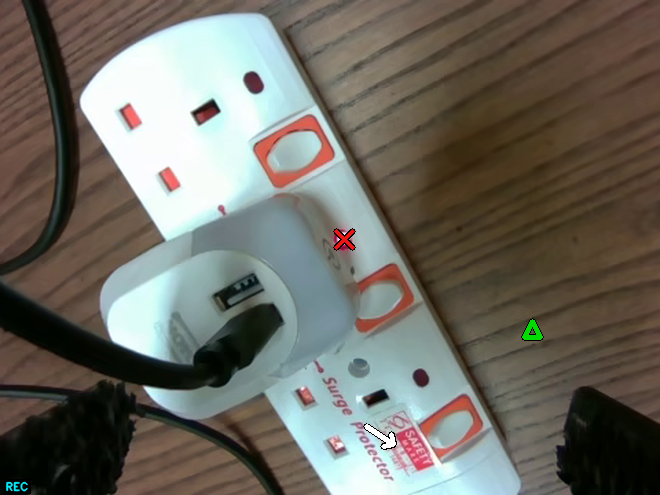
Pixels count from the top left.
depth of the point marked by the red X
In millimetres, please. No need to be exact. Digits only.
143
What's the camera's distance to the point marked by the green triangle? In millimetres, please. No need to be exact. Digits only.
167
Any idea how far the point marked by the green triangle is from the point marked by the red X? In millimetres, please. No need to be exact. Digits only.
84
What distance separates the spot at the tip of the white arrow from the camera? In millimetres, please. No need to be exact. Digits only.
157
